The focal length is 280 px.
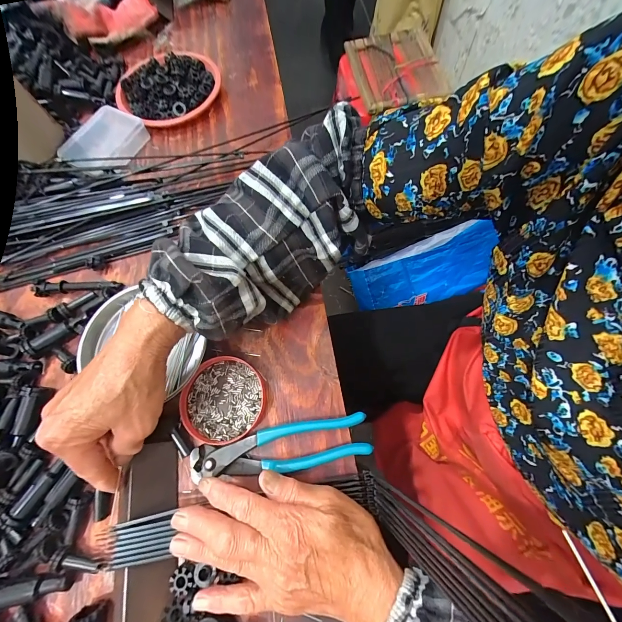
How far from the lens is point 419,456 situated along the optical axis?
44.5 cm

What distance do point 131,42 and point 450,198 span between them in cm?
63.9

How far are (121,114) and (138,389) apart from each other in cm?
41.7

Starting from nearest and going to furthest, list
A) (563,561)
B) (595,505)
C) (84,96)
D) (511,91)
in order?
(511,91), (595,505), (563,561), (84,96)

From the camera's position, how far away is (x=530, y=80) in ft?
0.51

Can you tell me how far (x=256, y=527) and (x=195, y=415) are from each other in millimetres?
114

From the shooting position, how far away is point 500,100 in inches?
6.36

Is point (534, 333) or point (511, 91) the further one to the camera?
point (534, 333)

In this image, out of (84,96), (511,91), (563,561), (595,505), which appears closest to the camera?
(511,91)

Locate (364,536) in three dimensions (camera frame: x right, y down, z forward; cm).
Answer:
(4.0, 16.9, 21.0)

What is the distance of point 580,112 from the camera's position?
0.14 m

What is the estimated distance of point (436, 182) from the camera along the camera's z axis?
0.18 m

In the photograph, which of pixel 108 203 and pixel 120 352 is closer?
pixel 120 352

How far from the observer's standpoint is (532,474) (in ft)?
0.78

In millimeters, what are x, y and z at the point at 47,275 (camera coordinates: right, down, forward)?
(-319, -43, 339)

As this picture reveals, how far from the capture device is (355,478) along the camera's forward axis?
254 millimetres

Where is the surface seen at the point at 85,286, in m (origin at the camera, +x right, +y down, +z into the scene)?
(-0.263, -0.028, 0.326)

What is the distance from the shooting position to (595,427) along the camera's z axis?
7.00 inches

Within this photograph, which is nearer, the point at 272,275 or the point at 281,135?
the point at 272,275

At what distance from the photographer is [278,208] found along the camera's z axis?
0.710 feet

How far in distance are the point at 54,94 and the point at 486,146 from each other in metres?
0.58

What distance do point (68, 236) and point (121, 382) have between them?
0.889 feet

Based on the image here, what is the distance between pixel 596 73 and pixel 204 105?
1.428 feet
